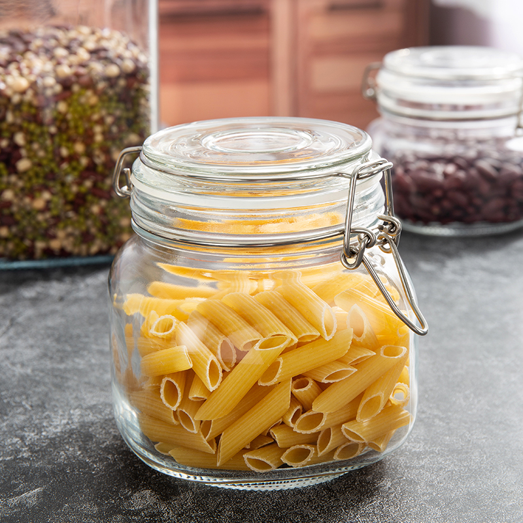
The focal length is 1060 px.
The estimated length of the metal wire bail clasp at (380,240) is 67mm.
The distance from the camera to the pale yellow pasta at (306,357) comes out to 390mm.
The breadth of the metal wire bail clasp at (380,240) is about 23mm.
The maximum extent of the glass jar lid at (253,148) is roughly 89mm.
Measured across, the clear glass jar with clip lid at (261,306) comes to 113mm.
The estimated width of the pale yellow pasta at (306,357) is 9mm.
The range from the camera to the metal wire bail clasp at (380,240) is 421mm.
